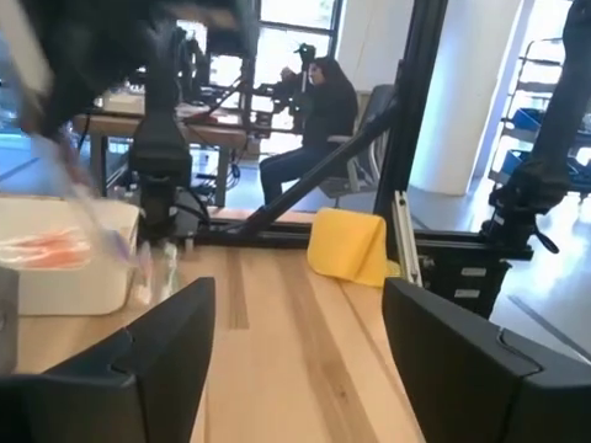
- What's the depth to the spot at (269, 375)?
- 359 millimetres
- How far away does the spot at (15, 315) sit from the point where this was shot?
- 311 millimetres
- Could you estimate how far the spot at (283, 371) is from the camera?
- 369 millimetres
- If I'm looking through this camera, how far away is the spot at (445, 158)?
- 4114 millimetres
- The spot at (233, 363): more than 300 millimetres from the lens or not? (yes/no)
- yes
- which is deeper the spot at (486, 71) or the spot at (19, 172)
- the spot at (486, 71)
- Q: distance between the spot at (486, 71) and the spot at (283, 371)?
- 4196 millimetres
